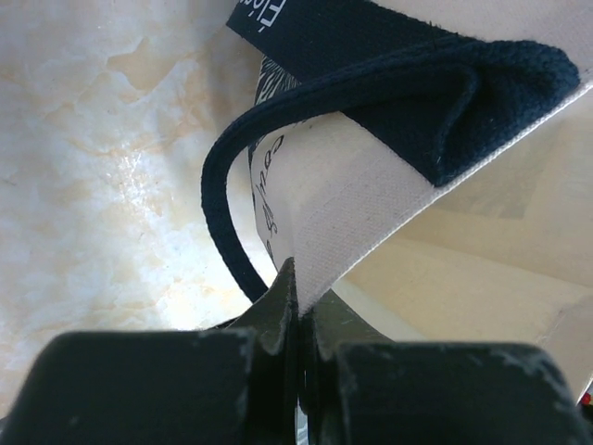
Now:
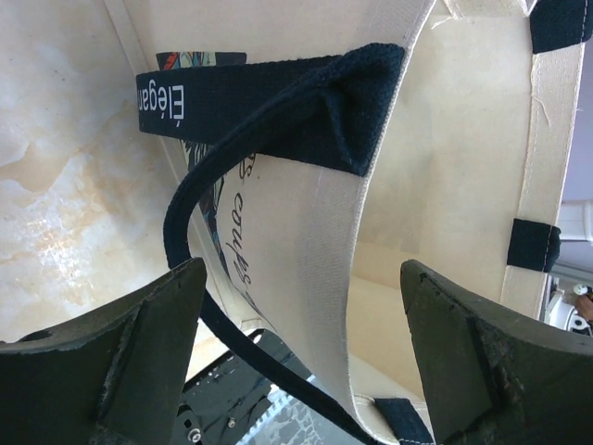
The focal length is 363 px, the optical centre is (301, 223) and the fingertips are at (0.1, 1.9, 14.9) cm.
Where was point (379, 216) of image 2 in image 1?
[481, 184]
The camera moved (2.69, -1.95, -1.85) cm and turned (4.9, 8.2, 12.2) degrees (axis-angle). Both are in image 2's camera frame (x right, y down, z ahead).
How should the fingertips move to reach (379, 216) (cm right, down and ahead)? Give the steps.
In image 1: (481, 184)
Lens distortion: small
With the camera's turn undone = (481, 184) rotated by (-4.9, -8.2, -12.2) degrees = (411, 187)
Disparity in x = 411 - 379 = 32 px
Pixels from centre = 411 - 301 = 110 px
Depth = (focal length × move right - pixels from centre × move ahead) / disparity = (363 × 2.69 - 110 × (-1.85)) / 32 = (976.47 - (-203.5)) / 32 = 1179.97 / 32 = 36.9 cm
Right of the camera = (x - centre x) × depth / focal length = (379 - 301) × 36.9 / 363 = 7.9 cm
Down from the camera = (y - centre y) × depth / focal length = (216 - 223) × 36.9 / 363 = -0.7 cm
From the fingertips = (right, down, depth) - fingertips = (7.9, -0.7, 36.9) - (0.1, 1.9, 14.9) = (7.8, -2.6, 22.0) cm
If I closed now, would that point be between the fingertips? no
